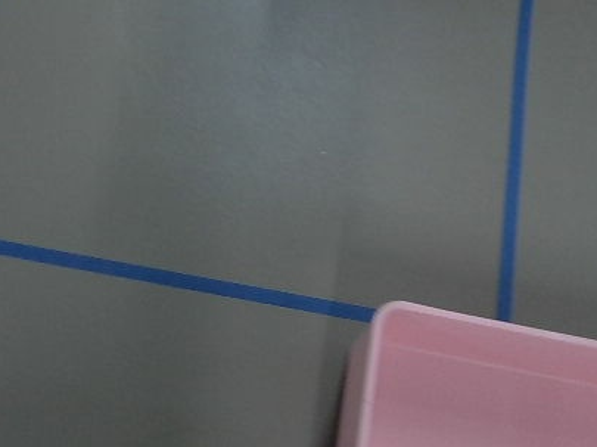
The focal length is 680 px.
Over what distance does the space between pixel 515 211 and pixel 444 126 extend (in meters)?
0.079

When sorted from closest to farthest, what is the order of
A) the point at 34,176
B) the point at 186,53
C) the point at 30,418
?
the point at 30,418 → the point at 34,176 → the point at 186,53

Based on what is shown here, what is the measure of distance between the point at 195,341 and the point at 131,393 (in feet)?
0.173

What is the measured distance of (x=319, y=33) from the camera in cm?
51.7

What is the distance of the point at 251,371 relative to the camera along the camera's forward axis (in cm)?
45.0

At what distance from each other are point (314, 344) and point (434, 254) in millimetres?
106

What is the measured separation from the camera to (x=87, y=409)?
430 mm

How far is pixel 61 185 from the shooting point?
462 millimetres

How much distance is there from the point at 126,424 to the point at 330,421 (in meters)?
0.133

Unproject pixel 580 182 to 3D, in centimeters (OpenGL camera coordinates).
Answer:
(20.3, 3.0, -51.4)

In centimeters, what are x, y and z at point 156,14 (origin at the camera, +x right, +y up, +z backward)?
(-10.6, 15.7, -50.3)

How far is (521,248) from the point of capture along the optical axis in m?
0.496

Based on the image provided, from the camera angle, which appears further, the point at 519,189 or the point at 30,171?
the point at 519,189

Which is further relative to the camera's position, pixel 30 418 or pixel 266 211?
pixel 266 211

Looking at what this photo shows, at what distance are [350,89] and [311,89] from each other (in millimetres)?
28

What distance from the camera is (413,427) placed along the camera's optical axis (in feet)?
1.486

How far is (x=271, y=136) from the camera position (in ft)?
1.613

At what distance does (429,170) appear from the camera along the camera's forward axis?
19.73 inches

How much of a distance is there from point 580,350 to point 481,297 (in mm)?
97

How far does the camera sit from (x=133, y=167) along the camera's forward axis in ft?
1.550

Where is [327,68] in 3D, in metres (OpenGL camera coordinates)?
(0.022, 0.115, -0.510)

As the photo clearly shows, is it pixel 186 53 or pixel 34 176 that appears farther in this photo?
pixel 186 53

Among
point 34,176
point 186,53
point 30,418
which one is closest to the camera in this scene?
point 30,418
